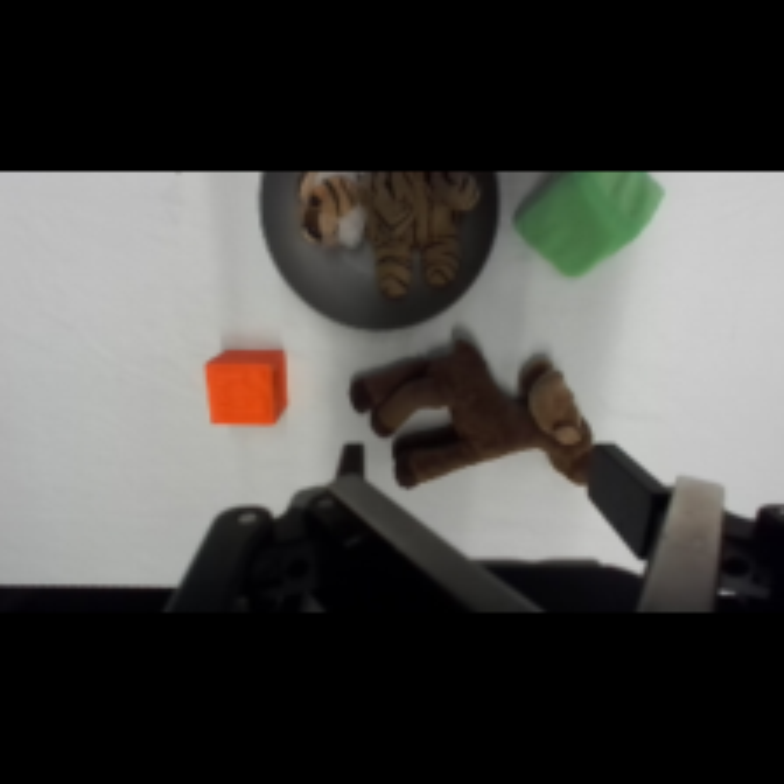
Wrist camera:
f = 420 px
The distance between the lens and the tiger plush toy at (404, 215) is 11 in.
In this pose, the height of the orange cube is 2 in.
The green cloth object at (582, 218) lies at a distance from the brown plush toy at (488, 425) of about 7 in.
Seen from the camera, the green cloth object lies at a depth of 13 in.
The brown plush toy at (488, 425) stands 2 in high.
